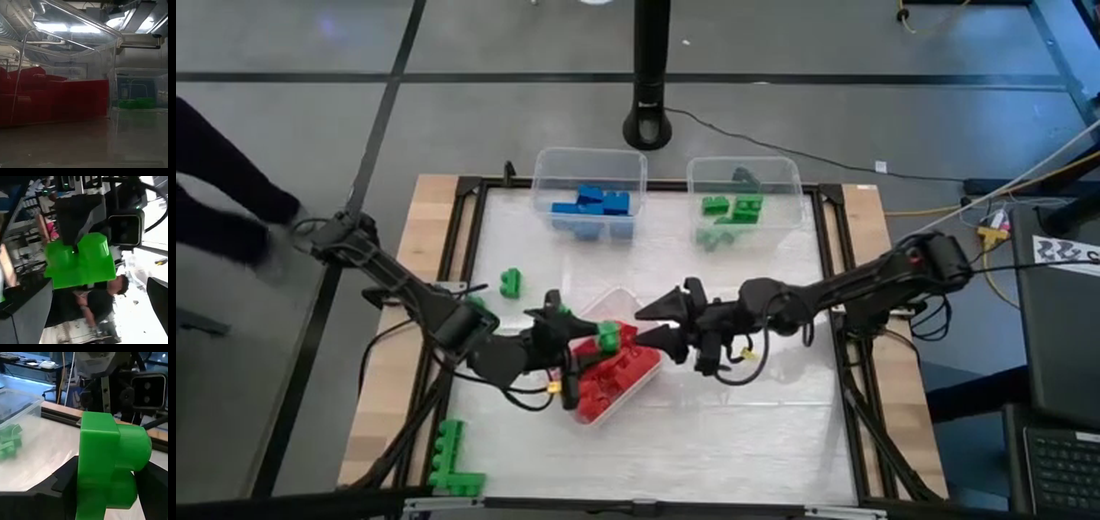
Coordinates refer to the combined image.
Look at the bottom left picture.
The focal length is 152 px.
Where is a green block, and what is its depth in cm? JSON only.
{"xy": [108, 468], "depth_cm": 8.2}
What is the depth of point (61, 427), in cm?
70.1
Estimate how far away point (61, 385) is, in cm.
232.3
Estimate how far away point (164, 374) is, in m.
0.185
